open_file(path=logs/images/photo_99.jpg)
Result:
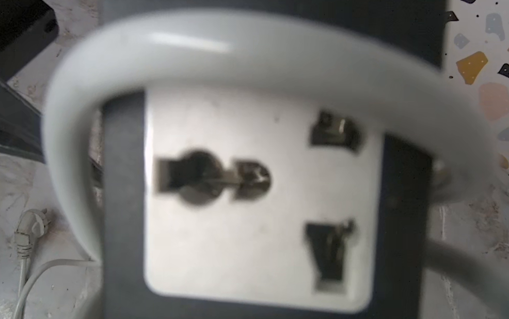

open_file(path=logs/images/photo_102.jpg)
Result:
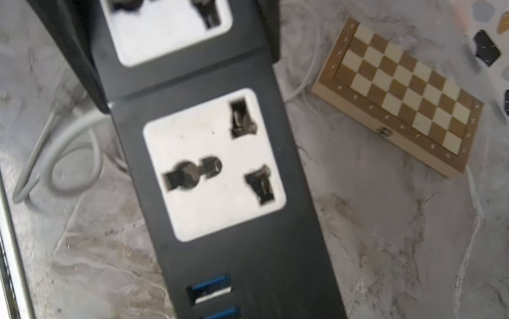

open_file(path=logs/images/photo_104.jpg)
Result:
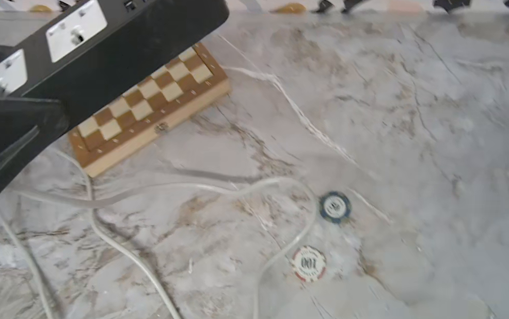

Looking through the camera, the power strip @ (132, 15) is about 0.166 meters away.
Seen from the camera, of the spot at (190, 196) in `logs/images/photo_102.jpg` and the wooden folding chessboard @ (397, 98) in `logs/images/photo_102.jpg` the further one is the wooden folding chessboard @ (397, 98) in `logs/images/photo_102.jpg`.
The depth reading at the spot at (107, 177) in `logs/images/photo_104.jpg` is 0.495 meters.
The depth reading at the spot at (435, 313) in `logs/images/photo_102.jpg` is 0.458 meters.
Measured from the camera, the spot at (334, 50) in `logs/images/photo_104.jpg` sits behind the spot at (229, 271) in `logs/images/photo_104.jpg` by 0.141 meters.
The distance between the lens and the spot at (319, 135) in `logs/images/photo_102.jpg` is 0.496 meters.
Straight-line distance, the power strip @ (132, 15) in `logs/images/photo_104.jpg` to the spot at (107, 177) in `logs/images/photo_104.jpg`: 0.374 meters.
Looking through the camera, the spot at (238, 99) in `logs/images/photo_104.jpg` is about 0.535 meters away.
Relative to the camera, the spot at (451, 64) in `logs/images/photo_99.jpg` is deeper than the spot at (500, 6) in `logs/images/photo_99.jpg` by 0.092 meters.
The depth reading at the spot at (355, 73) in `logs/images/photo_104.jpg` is 0.536 meters.
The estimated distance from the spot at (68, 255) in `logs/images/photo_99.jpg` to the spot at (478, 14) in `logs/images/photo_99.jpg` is 0.674 meters.
